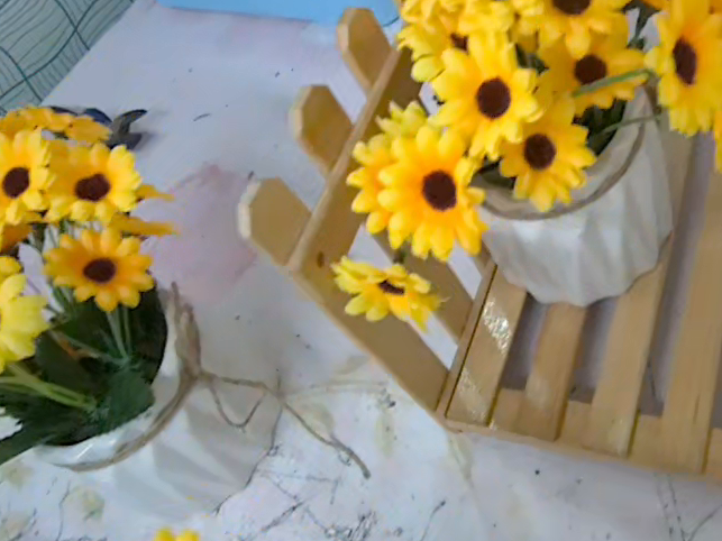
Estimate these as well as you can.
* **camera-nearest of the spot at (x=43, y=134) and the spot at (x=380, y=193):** The spot at (x=380, y=193)
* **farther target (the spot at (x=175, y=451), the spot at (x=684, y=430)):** The spot at (x=175, y=451)
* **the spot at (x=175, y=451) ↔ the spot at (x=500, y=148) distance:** 21.9 centimeters
